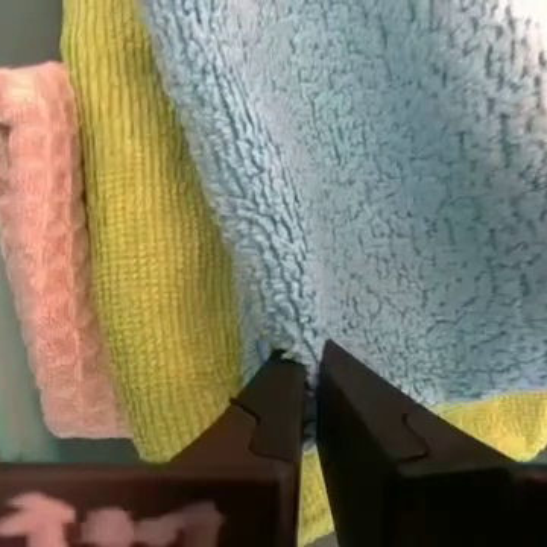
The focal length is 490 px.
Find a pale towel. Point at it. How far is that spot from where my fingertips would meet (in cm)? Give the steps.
Where the fingertips would meet: at (306, 359), depth ≈ 10.9 cm
Pale towel: at (37, 228), depth ≈ 10.3 cm
Forward = object depth - fingertip depth = 10.3 - 10.9 = -0.6 cm
Right of the fingertips ≈ -5.7 cm
Down from the fingertips ≈ -2.9 cm
Straight-line distance = sqrt(forward^2 + right^2 + down^2) = sqrt((-0.6)^2 + (-5.7)^2 + (-2.9)^2) = 6.4 cm
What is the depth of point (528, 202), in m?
0.12
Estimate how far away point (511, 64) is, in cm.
10.9
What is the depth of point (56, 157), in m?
0.10
